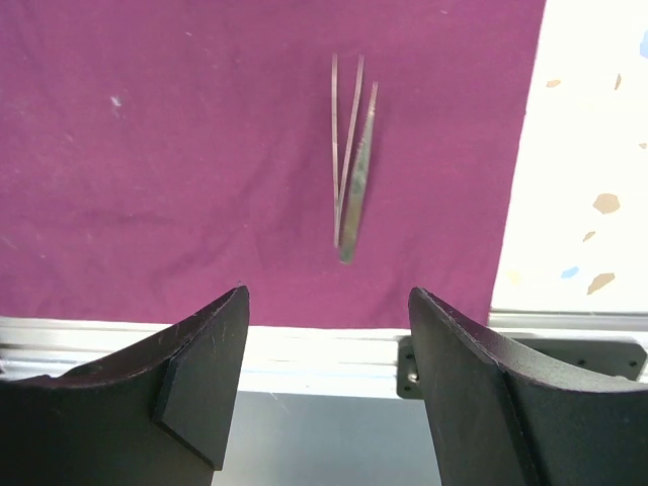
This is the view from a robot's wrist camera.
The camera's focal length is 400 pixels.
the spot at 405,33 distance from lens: 0.226 metres.
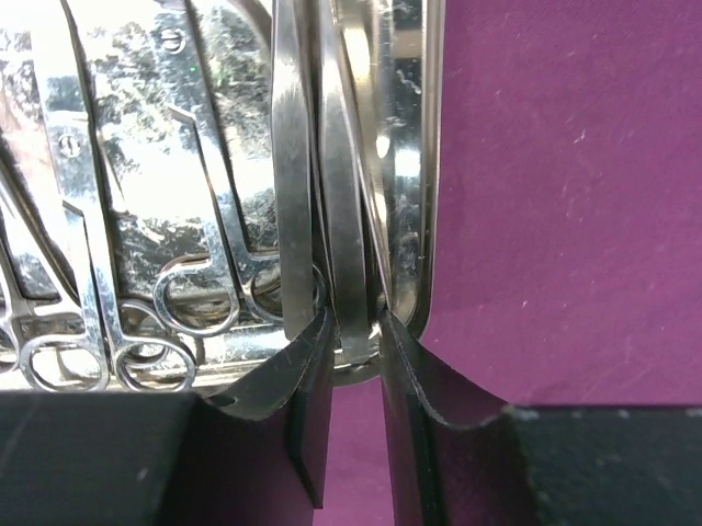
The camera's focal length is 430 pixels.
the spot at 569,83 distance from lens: 0.117 metres.
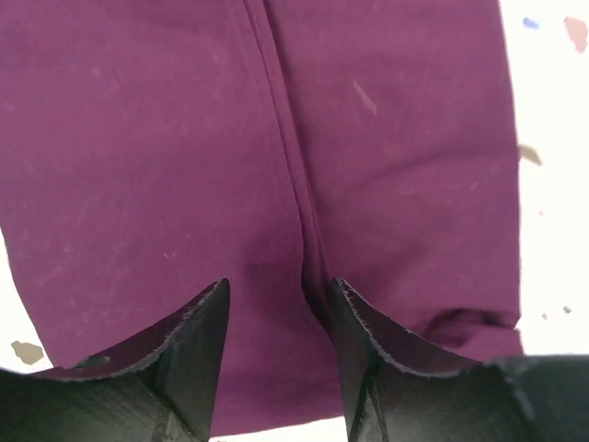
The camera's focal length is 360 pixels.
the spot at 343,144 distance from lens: 0.166 metres.
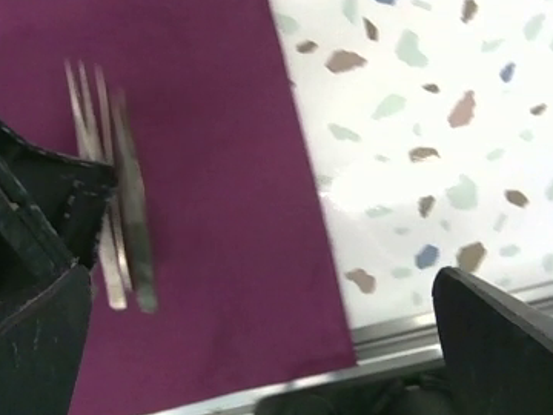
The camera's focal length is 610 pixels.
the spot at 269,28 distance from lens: 0.327 metres.
